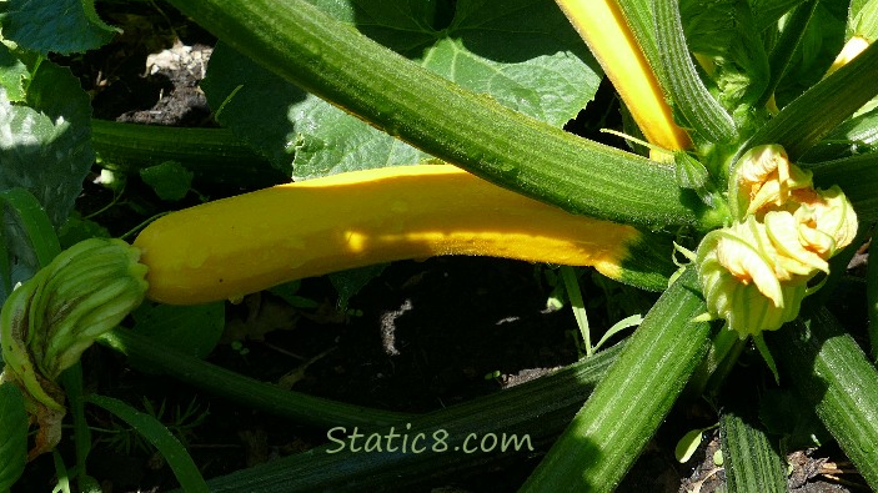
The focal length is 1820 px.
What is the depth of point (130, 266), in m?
0.572
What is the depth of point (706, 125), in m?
0.575
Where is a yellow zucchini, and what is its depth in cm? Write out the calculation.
Pixel: (374, 234)
Edges: (136, 242), (662, 251)
Size in pixels = sqrt((662 - 136)^2 + (251 - 242)^2) = 526 px
Real size: about 16.9 cm
Distance from the camera = focal length * real size / size in pixels = 1820 * 16.9 / 526 = 58.5 cm
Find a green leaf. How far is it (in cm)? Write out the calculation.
Pixel: (400, 18)
Edges: (207, 70), (572, 30)
Size in pixels = sqrt((572 - 207)^2 + (70 - 30)^2) = 367 px
Real size: about 12.7 cm
Distance from the camera = focal length * real size / size in pixels = 1820 * 12.7 / 367 = 63.0 cm
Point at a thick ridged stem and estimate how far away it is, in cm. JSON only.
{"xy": [877, 64], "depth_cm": 51.7}
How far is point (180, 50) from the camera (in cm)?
77.2
